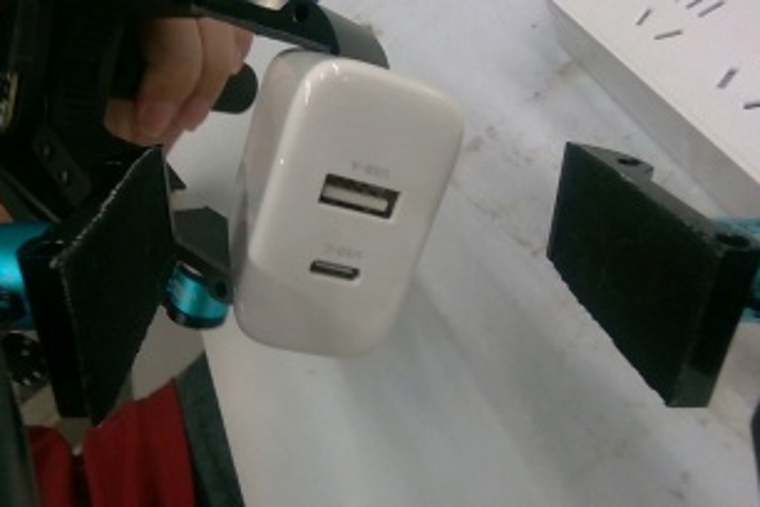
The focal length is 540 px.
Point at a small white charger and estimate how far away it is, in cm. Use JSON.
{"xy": [353, 137], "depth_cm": 10.8}
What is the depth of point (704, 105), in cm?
15.6
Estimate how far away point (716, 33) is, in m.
0.17
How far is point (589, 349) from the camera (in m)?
0.16
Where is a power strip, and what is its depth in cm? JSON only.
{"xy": [699, 6], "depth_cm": 17.7}
